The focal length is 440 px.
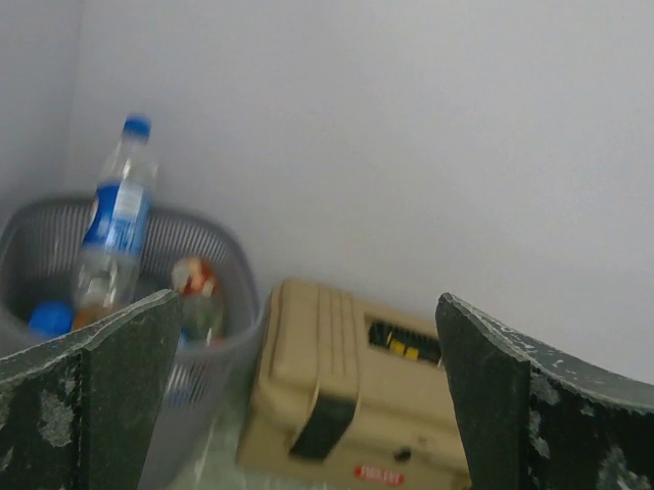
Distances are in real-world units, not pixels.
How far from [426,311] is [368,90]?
380 mm

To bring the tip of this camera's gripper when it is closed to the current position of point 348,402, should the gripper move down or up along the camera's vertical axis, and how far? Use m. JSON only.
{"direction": "down", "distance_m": 0.172}

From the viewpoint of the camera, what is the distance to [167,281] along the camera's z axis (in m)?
0.577

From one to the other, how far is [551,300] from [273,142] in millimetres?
528

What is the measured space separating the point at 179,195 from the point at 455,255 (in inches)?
17.06

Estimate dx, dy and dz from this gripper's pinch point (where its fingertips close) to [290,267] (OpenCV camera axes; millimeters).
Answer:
(-52, 19, 561)

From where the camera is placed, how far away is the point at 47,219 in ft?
1.592

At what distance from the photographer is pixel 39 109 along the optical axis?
495 mm

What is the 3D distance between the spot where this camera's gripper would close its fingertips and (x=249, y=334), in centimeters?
30.0

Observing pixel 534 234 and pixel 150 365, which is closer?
pixel 150 365

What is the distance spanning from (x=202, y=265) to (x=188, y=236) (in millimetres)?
49

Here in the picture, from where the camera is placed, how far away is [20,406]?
0.071 m

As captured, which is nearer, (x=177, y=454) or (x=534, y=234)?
(x=177, y=454)

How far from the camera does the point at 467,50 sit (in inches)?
21.83

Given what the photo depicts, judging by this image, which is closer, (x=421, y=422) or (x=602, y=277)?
(x=421, y=422)

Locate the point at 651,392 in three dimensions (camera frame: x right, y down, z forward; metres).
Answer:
(0.051, 0.023, 0.069)

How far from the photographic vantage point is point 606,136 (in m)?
0.607

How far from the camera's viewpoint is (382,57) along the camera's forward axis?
559mm

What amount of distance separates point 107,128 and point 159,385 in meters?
0.568

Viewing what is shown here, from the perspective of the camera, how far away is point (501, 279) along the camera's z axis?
72.2cm

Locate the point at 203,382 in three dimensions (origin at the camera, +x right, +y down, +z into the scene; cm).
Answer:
(-12.4, 13.9, 44.3)

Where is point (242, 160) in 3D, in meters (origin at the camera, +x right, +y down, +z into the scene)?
(-0.119, -0.119, 0.623)

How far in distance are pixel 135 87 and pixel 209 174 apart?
14.5 centimetres

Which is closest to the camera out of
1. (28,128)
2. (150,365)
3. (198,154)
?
(150,365)

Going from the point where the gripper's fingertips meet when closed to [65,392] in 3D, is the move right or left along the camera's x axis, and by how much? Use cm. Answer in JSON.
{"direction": "left", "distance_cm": 4.3}

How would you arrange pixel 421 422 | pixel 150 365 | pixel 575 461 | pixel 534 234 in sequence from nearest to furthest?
pixel 575 461, pixel 150 365, pixel 421 422, pixel 534 234

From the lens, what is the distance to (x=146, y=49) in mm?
549
